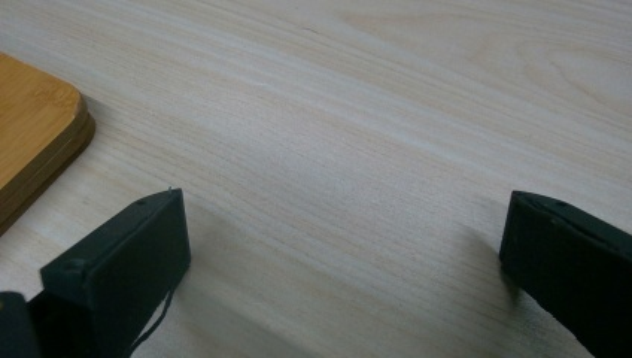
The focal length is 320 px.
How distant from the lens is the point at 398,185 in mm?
112

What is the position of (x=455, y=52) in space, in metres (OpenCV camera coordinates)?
(0.061, -0.055, 0.141)

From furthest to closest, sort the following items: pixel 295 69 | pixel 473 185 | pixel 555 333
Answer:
pixel 295 69 → pixel 473 185 → pixel 555 333

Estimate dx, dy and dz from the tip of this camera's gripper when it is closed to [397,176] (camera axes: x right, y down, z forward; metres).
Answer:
(0.020, -0.009, 0.001)

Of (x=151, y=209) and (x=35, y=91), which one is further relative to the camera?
(x=35, y=91)

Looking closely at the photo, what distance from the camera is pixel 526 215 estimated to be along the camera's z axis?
0.076 metres

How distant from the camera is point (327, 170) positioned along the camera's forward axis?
114mm

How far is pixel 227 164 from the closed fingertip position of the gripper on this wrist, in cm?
4.2

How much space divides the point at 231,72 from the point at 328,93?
0.041m

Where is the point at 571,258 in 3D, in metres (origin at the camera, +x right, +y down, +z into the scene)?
(0.053, 0.016, 0.066)

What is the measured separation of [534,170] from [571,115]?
33 mm

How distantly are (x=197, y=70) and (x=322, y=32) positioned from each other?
5.8 cm

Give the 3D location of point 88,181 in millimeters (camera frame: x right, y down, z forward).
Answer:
(-78, 0, 111)

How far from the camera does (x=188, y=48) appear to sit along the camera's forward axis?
0.460ft

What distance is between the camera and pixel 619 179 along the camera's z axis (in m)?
0.114

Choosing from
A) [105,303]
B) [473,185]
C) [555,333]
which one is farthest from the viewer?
[473,185]

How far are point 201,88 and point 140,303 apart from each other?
9.0 cm

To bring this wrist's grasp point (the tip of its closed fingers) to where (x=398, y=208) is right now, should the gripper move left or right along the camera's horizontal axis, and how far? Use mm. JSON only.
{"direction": "right", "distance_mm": 19}

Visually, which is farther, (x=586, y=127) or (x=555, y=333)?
(x=586, y=127)

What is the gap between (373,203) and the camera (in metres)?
0.109

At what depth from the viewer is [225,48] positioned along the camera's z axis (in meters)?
0.140

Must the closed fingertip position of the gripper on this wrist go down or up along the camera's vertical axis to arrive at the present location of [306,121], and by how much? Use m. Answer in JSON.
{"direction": "up", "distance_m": 0.030}

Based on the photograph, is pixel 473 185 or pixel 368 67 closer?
pixel 473 185

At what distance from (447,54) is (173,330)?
0.146 m

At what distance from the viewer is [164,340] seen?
8.9 cm

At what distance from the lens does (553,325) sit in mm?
92

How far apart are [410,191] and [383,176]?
1.0 cm
